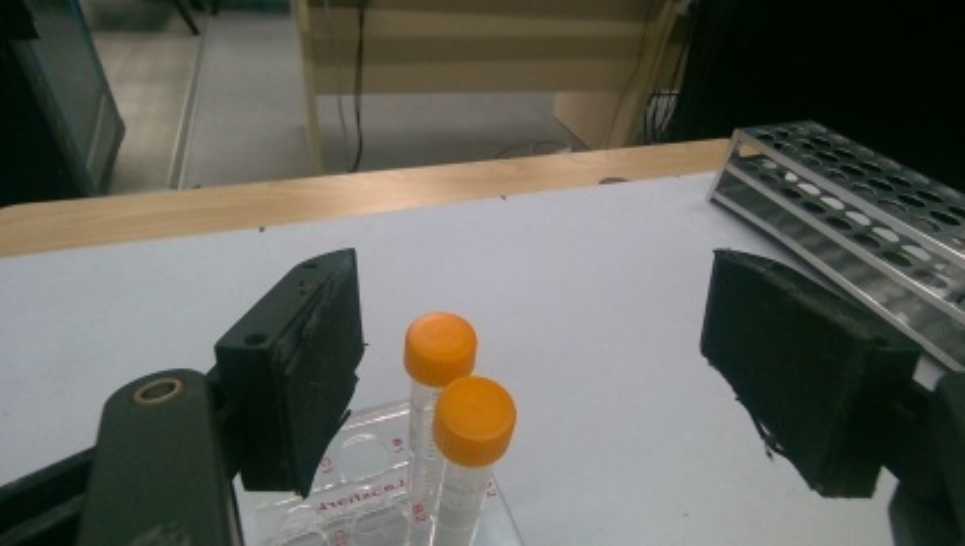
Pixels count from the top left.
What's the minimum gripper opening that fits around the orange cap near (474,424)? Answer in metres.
0.020 m.
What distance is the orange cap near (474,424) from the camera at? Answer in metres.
0.122 m.
